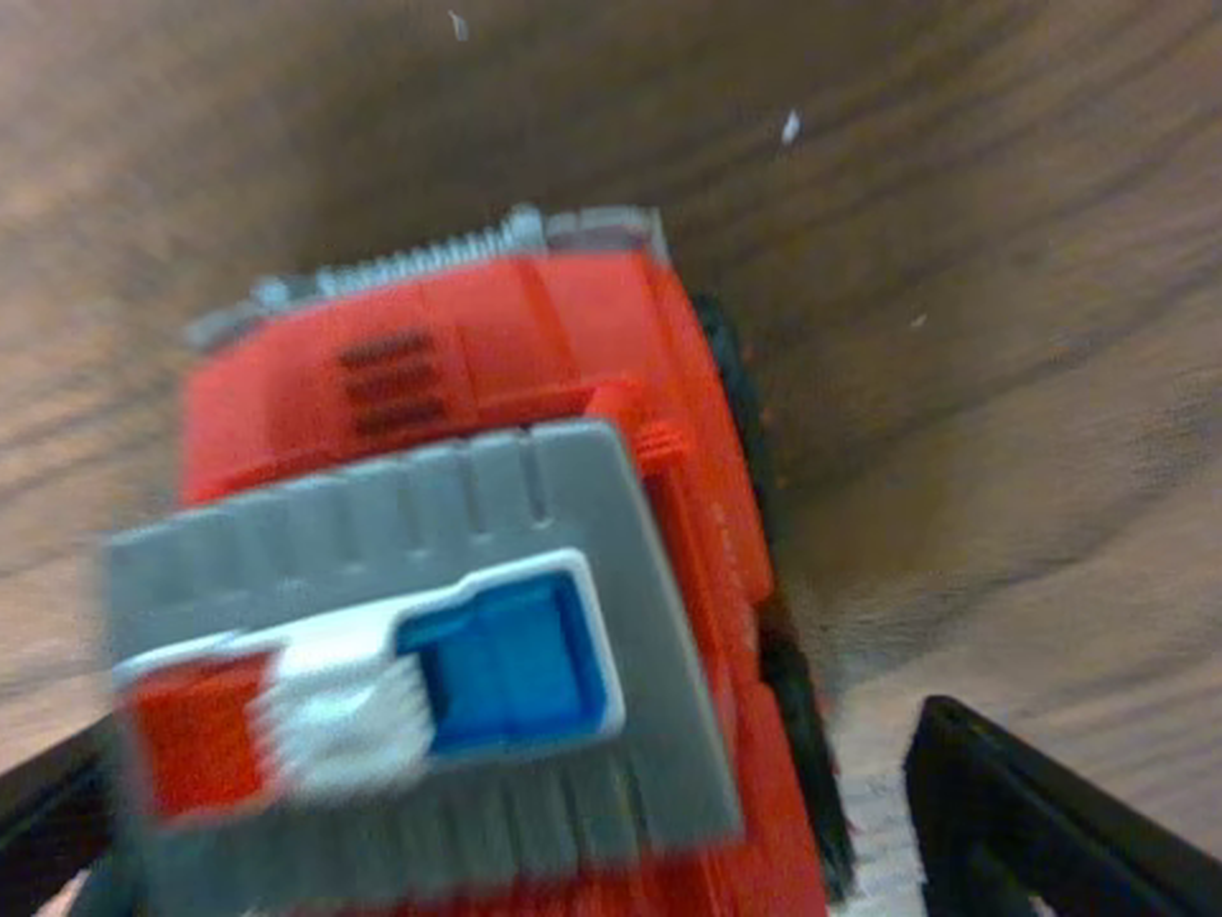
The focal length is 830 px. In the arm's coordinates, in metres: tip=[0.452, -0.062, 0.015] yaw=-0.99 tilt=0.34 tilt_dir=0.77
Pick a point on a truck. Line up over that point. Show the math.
Truck: at (487, 513)
Where the gripper would land: (564, 678)
Offset right in the image ≈ -0.003 m
Offset up in the image ≈ 0.033 m
Image right, in the arm's axes = (cos(yaw), sin(yaw)) = (cos(-0.99), sin(-0.99)) = (0.549, -0.836)
Image up, in the arm's axes = (-sin(yaw), cos(yaw)) = (0.836, 0.549)
Move = offset right × image right + offset up × image up = -0.003 × (0.549, -0.836) + 0.033 × (0.836, 0.549) = (0.026, 0.021) m
Target = tip + move = (0.452, -0.062) + (0.026, 0.021) = (0.478, -0.041) m
Length of the move = √(0.026² + 0.021²) = 0.033 m
Already lined up (within 0.02 m)? 0.033 ≥ 0.02, so no
